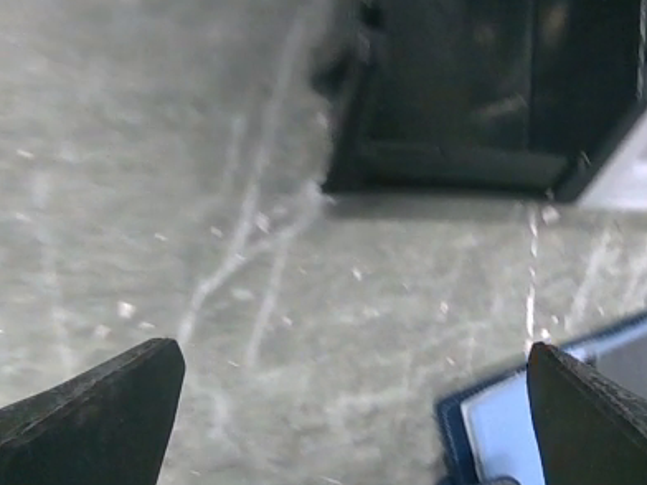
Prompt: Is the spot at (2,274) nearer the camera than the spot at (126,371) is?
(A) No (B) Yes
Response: (A) No

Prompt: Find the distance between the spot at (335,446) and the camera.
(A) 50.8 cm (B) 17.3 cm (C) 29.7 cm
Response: (C) 29.7 cm

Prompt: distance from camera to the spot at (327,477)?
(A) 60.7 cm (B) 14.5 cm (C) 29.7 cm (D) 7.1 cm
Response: (C) 29.7 cm

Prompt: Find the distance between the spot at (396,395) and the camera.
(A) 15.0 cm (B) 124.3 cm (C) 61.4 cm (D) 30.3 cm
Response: (D) 30.3 cm

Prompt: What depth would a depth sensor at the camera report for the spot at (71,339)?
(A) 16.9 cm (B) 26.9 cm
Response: (B) 26.9 cm

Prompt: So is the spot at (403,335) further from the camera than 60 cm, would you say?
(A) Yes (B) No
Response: (B) No

